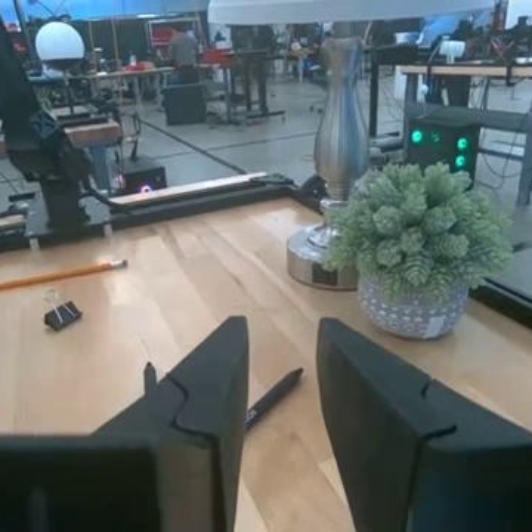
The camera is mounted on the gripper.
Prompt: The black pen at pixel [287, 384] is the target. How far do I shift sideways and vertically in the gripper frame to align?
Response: right: 1.0 in / down: 6.5 in

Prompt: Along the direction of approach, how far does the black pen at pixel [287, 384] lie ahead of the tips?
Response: 8.8 in

